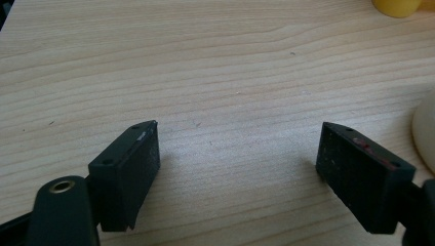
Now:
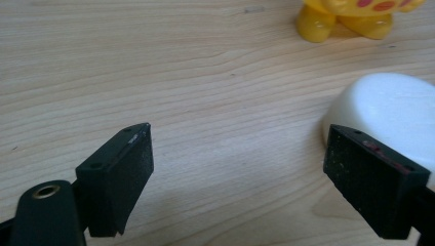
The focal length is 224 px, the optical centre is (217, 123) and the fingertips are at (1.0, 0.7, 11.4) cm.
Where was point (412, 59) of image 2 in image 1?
out of view
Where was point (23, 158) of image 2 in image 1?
[58, 134]
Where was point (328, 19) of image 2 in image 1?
out of view
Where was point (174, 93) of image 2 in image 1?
[223, 72]
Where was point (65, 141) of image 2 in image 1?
[102, 119]
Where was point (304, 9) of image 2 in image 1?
out of view
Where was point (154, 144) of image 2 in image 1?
[198, 129]
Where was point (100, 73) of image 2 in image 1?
[141, 45]
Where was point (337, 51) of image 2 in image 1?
[427, 29]
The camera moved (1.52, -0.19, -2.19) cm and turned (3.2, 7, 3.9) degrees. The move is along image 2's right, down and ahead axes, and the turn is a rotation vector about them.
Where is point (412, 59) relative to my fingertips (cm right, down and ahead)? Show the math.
Same point in image 1: out of view, so can't triangulate
Depth ≈ 19.4 cm
Right of the camera ≈ 17.1 cm
Down from the camera ≈ -5.6 cm
Offset = (right, down, depth) - fingertips = (17.1, -5.6, 19.4) - (1.0, 0.7, 11.4) = (16.1, -6.3, 8.0) cm
If I closed now, would that point be between the fingertips? no
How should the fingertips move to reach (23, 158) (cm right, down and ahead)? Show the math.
Same point in image 1: (58, 134)
Lens distortion: small, but the shift is too small to rely on once the turn is undone
Depth ≈ 12.1 cm
Right of the camera ≈ -10.7 cm
Down from the camera ≈ 1.9 cm
Offset = (right, down, depth) - fingertips = (-10.7, 1.9, 12.1) - (1.0, 0.7, 11.4) = (-11.7, 1.2, 0.7) cm
If I closed now, would that point be between the fingertips? no
